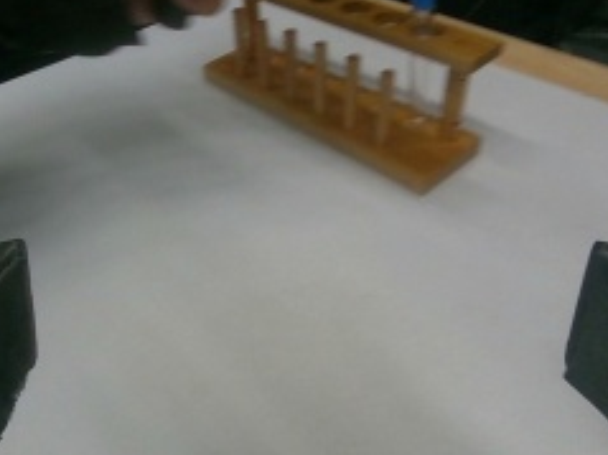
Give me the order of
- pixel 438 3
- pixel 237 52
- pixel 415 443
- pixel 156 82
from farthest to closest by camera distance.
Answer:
pixel 438 3
pixel 156 82
pixel 237 52
pixel 415 443

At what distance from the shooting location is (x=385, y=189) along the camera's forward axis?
389 millimetres

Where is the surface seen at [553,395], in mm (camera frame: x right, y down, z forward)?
(117, 80, 275)

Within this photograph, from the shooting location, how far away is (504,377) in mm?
282

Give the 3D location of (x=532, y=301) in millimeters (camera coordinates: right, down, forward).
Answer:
(124, 40, 317)

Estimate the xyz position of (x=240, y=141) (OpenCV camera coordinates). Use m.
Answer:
(-0.051, -0.068, 0.434)

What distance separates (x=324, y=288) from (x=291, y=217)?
0.210 ft

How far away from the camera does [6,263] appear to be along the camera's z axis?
7.6 centimetres

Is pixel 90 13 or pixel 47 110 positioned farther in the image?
pixel 47 110

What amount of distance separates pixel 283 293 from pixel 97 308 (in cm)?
10.9

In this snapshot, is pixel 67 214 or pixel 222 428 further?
pixel 67 214

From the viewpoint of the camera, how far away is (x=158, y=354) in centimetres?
28.9

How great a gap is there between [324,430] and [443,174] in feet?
0.660

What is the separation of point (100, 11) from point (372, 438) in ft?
0.962

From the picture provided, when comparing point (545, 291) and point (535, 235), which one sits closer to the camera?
point (545, 291)

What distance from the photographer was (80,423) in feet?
0.853

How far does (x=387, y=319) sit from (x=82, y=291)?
0.588 ft

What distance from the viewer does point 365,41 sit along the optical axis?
553 mm

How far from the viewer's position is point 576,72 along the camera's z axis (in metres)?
0.540

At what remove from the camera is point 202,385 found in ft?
0.908

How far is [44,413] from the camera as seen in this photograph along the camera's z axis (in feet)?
0.863

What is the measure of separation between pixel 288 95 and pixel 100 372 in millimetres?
260

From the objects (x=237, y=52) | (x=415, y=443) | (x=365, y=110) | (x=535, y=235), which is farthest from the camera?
(x=237, y=52)
